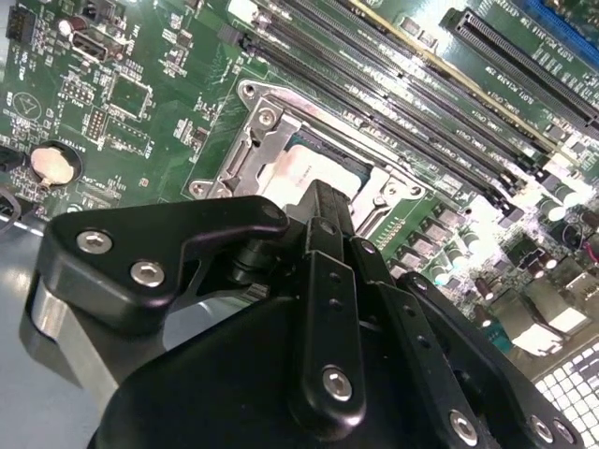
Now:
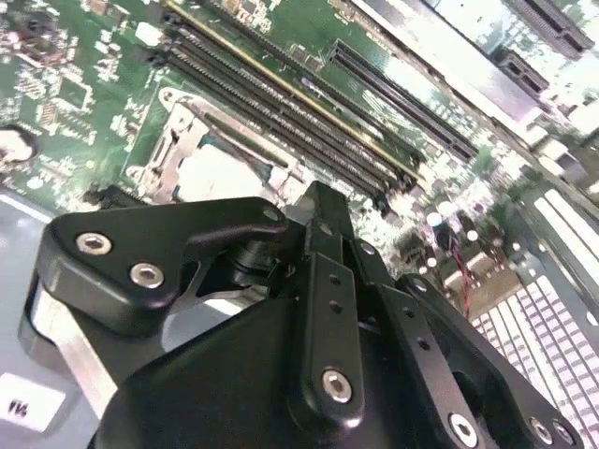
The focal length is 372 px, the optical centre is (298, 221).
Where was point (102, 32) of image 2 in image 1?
[172, 17]
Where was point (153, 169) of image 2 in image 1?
[224, 182]
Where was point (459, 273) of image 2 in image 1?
[583, 275]
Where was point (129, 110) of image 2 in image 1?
[198, 112]
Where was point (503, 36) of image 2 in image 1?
out of view
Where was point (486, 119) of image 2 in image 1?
out of view
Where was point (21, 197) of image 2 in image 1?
hidden
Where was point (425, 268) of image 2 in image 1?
[541, 271]
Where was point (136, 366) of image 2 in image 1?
on the gripper
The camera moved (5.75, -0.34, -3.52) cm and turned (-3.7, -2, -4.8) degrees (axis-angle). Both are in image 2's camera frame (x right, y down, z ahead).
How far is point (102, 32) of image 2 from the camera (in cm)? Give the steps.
Same point in image 1: (172, 17)
Lens distortion: small
Corrected for the turn = (172, 17) rotated by (3.7, 2, 4.8) degrees = (201, -23)
Shift in x = 201 - 102 = 99 px
Pixels from centre = 201 - 298 = -97 px
Depth = (focal length * move right - pixels from centre * move ahead) / shift = (372 * 5.75 - (-97) * (-3.52)) / 99 = (2139 - 341.44) / 99 = 1797.56 / 99 = 18.2 cm
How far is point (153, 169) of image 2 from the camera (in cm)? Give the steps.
Same point in image 1: (224, 182)
Lens distortion: small
Corrected for the turn = (224, 182) rotated by (3.7, 2, 4.8) degrees = (241, 152)
Shift in x = 241 - 153 = 88 px
Pixels from centre = 241 - 298 = -57 px
Depth = (focal length * move right - pixels from centre * move ahead) / shift = (372 * 5.75 - (-57) * (-3.52)) / 88 = (2139 - 200.64) / 88 = 1938.36 / 88 = 22.0 cm
